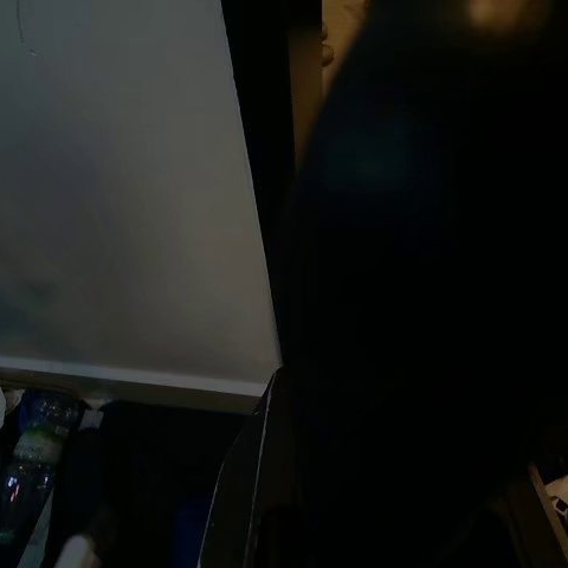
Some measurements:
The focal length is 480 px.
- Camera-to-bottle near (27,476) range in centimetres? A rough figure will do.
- 60 centimetres.
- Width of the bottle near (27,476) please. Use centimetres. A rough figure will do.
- 5 centimetres.
